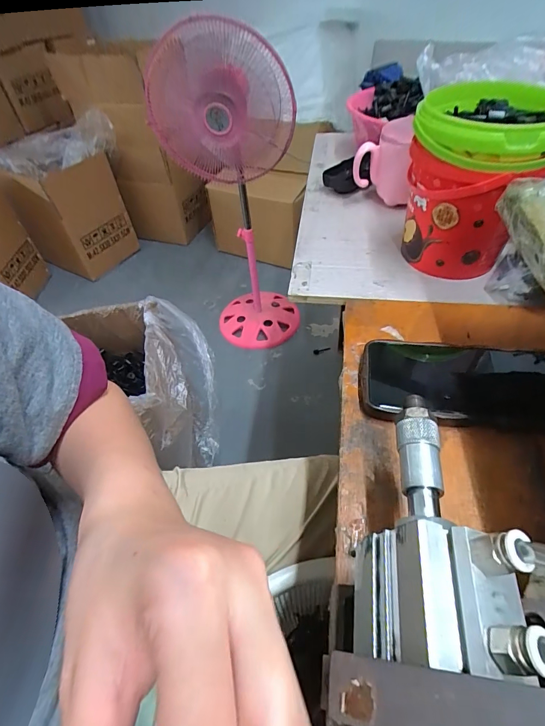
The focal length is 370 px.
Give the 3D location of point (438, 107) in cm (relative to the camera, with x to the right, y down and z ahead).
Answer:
(16.6, -25.6, 37.1)

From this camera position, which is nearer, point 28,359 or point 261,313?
point 28,359

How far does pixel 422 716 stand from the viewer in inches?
4.69

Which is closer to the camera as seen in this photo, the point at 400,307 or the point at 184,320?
the point at 400,307

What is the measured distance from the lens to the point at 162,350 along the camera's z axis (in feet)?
2.52

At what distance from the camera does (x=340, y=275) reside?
1.423 ft

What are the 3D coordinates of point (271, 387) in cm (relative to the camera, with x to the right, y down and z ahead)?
(-0.3, 8.1, 124.1)

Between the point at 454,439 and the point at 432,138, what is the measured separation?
0.27 m

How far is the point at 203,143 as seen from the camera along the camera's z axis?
2.899 ft

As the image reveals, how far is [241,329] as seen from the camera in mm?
1378

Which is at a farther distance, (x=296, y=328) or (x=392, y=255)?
(x=296, y=328)

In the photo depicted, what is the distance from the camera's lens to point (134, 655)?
0.11m

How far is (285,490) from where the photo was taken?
17.08 inches

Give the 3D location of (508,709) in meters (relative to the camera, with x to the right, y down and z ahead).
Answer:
(0.072, 0.106, 0.113)

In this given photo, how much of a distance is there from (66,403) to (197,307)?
138.8 cm

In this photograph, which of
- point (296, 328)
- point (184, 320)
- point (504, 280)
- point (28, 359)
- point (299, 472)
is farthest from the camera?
point (296, 328)

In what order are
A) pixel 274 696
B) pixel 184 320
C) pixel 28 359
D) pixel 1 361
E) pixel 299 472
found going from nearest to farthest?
pixel 274 696 < pixel 1 361 < pixel 28 359 < pixel 299 472 < pixel 184 320

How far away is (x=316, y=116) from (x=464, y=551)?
1645 millimetres

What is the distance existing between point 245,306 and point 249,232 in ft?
1.11

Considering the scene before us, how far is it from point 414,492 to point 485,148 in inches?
11.15

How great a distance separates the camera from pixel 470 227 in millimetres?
363

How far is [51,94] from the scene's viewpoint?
1.75m

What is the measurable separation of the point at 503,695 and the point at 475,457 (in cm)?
18.2
